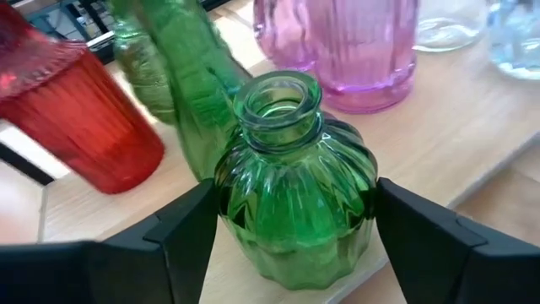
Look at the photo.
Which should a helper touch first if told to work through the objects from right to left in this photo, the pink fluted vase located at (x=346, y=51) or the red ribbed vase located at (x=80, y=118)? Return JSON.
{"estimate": "the pink fluted vase"}
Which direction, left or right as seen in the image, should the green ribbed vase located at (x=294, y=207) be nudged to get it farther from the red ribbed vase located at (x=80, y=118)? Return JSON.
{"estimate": "right"}
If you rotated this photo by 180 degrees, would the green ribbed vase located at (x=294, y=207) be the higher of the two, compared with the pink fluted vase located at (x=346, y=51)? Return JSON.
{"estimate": "yes"}
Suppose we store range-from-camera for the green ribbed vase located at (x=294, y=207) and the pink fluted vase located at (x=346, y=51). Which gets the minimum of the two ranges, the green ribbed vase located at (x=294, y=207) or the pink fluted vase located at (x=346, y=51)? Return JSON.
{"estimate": "the green ribbed vase"}
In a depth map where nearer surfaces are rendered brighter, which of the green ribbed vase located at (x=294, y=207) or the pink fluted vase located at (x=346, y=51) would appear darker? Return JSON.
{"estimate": "the pink fluted vase"}
